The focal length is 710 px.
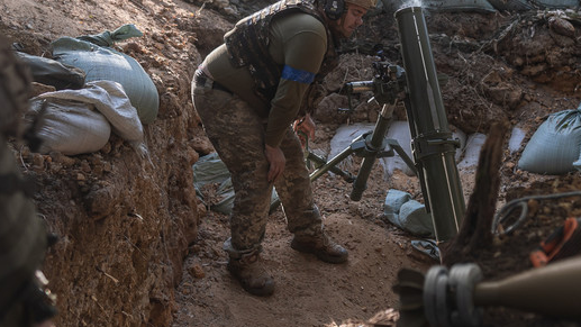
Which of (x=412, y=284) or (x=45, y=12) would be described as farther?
(x=45, y=12)

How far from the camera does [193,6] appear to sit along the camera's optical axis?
7389 millimetres

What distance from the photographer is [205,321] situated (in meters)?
4.48

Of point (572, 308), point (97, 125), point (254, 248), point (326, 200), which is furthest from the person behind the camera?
point (326, 200)

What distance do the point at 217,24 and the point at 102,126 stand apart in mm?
3683

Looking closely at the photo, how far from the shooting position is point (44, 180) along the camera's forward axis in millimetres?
3235

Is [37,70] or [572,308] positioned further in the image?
[37,70]

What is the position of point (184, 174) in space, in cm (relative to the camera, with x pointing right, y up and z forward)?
(-74, -7, 519)

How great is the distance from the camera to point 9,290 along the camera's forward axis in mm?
1323

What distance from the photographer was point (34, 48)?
14.4 ft

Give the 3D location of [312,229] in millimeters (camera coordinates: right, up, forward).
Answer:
(169, -458, 5052)

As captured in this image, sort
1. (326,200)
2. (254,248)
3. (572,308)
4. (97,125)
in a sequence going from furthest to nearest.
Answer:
(326,200) → (254,248) → (97,125) → (572,308)

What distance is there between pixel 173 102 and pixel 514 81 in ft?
11.8

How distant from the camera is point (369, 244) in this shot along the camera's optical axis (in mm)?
5567

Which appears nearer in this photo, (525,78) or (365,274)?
(365,274)

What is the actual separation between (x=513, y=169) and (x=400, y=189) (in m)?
1.08

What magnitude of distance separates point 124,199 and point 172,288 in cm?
100

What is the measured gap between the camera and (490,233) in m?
1.95

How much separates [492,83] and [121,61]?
13.5 feet

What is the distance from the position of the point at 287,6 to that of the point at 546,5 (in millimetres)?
4474

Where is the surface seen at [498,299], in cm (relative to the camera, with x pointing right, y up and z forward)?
(44, -28, 148)

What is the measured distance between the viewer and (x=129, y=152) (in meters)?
3.93

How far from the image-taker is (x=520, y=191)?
94.7 inches
